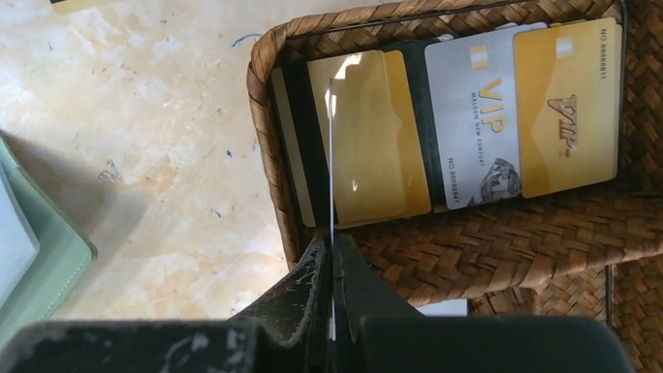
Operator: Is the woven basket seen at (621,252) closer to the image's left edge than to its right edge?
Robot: no
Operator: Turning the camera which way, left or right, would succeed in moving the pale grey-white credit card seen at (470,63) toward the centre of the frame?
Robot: right
